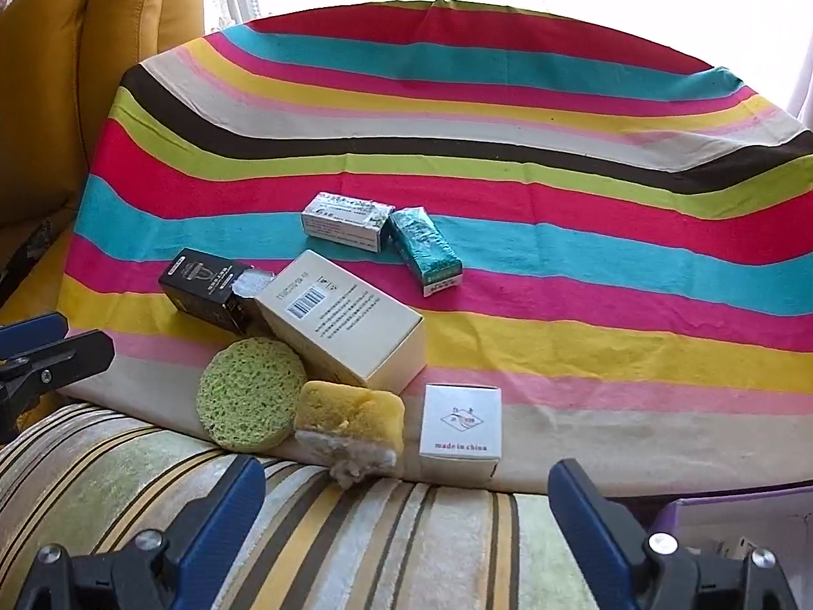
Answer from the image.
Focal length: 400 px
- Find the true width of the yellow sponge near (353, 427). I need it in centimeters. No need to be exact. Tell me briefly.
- roughly 5 centimeters
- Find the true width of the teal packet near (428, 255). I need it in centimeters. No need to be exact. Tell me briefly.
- roughly 3 centimeters
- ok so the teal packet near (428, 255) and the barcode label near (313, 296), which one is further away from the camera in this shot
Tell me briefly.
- I think the teal packet.
